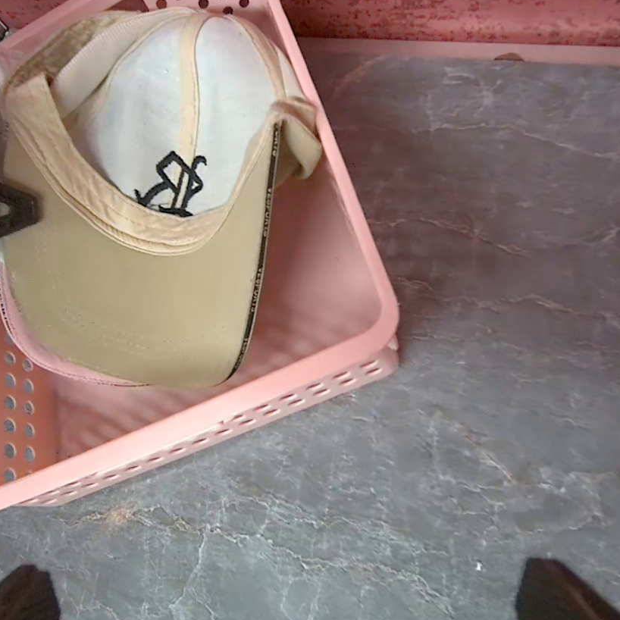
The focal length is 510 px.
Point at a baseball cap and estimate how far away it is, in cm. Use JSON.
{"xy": [155, 109], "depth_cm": 33.1}
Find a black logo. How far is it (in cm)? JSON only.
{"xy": [180, 182], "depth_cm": 32.1}
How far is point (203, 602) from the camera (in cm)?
27.9
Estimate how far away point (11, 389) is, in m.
0.33
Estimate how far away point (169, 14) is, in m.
0.33
